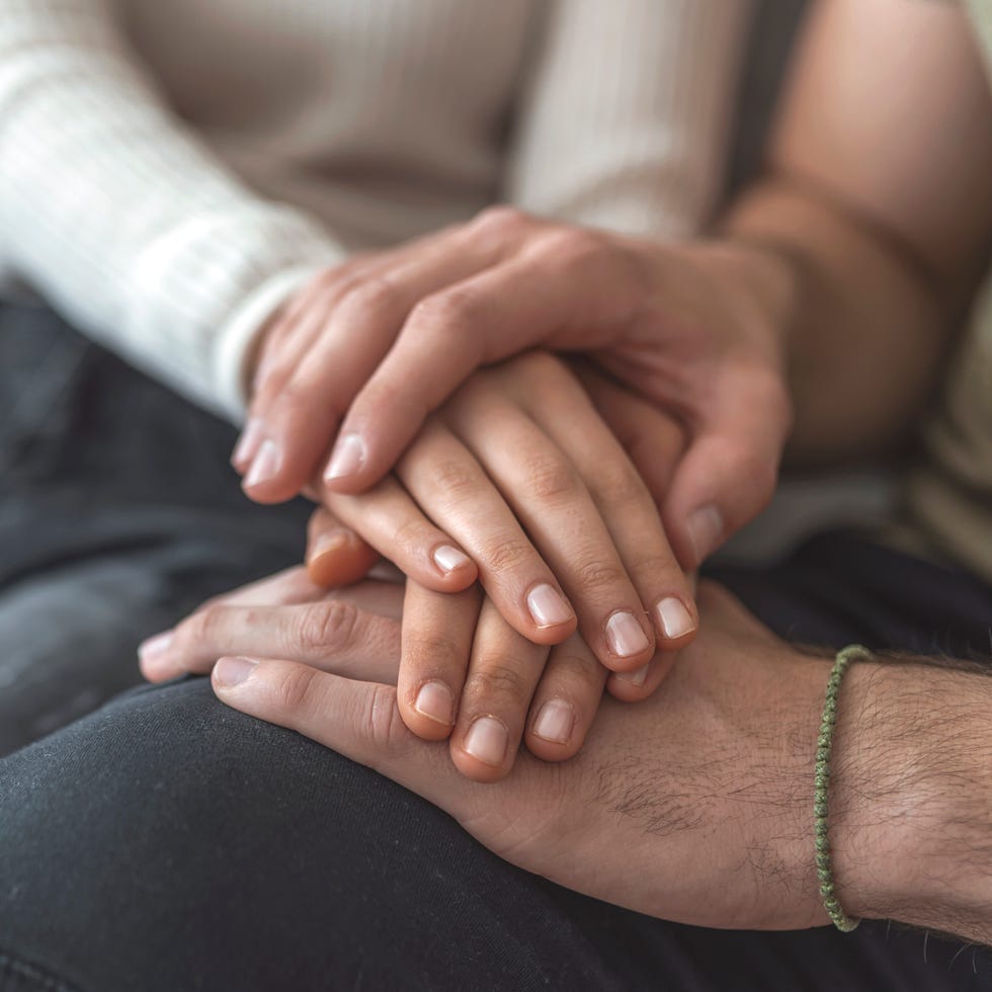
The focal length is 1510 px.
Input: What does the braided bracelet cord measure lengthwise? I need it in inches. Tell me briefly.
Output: Best guess, 2.6 in.
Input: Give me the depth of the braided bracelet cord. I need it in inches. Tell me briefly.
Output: Depth: 14.2 in.
